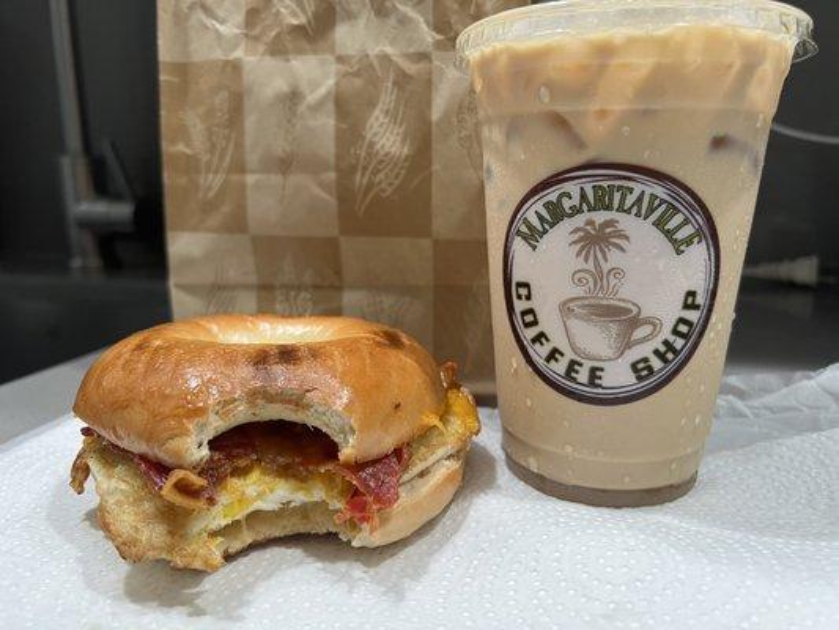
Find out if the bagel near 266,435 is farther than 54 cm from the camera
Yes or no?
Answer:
No
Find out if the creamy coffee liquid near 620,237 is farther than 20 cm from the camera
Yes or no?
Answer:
Yes
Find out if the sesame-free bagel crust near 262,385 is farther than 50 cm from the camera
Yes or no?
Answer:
No
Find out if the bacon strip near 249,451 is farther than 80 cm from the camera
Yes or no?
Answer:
No
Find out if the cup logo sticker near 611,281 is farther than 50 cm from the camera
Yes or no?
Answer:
No
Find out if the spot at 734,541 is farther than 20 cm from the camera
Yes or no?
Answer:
Yes
